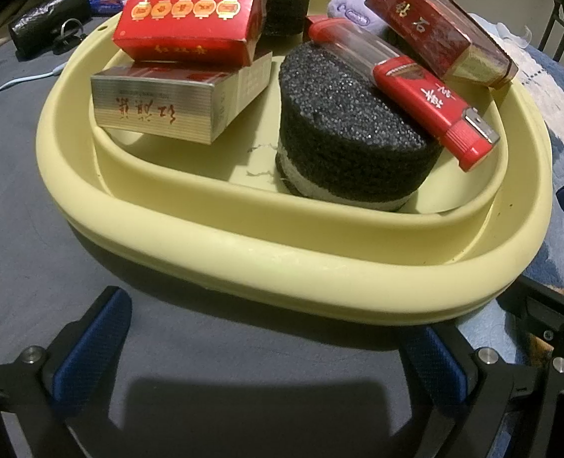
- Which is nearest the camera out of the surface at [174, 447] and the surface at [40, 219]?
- The surface at [174, 447] is nearer the lens.
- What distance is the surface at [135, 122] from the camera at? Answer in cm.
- Roughly 10.0 cm.
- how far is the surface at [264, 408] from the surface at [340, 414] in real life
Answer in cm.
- roughly 2.6 cm
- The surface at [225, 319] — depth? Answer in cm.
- Somewhere near 10.3 cm.
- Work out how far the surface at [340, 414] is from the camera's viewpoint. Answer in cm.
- Depth: 9.0 cm.
